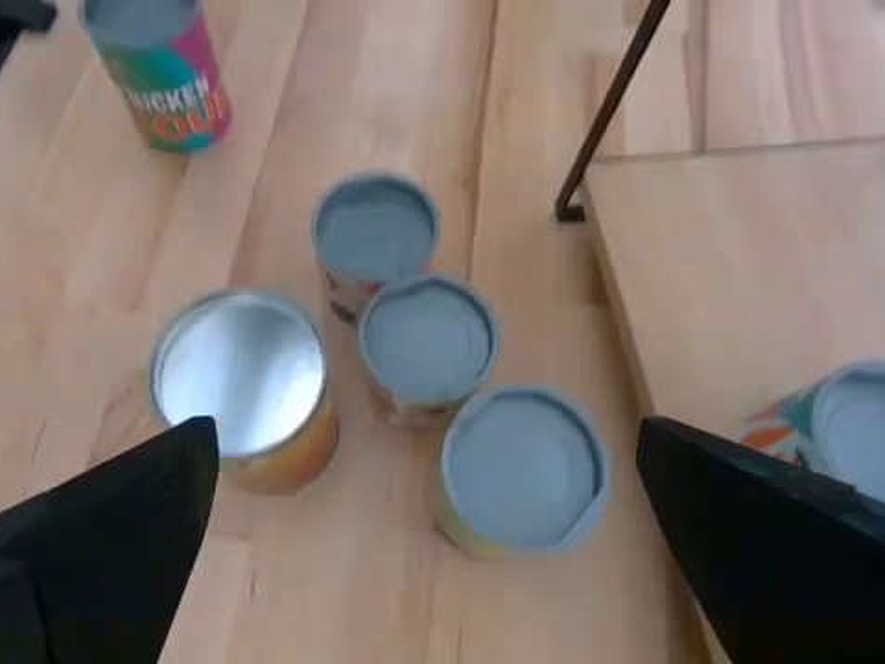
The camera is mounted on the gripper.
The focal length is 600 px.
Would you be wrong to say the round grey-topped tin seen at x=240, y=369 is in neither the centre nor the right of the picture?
No.
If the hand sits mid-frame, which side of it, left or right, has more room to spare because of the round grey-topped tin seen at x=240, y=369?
Right.
